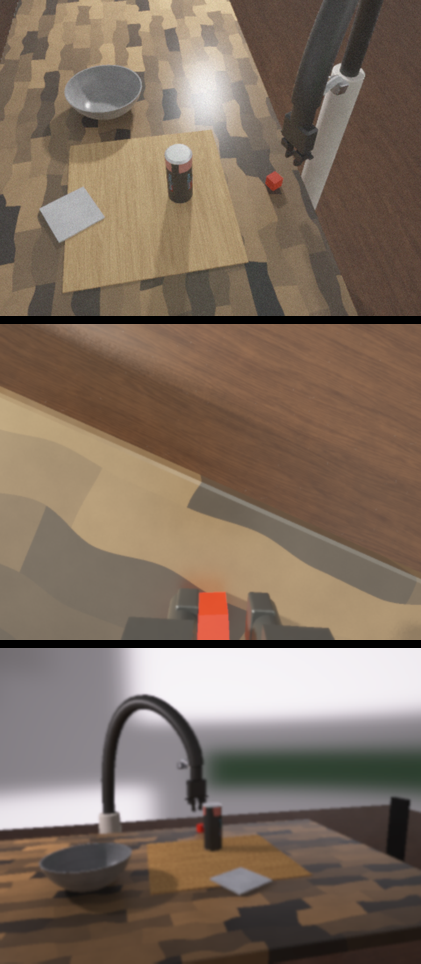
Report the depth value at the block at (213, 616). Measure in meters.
The range from the camera to the block at (213, 616) is 0.203m.
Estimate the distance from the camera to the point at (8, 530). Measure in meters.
The point at (8, 530) has a depth from the camera of 0.220m.
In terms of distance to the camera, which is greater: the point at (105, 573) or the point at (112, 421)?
When the point at (105, 573) and the point at (112, 421) are compared by camera distance, the farther is the point at (112, 421).
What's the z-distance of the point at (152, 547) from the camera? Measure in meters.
The depth at the point at (152, 547) is 0.223m.
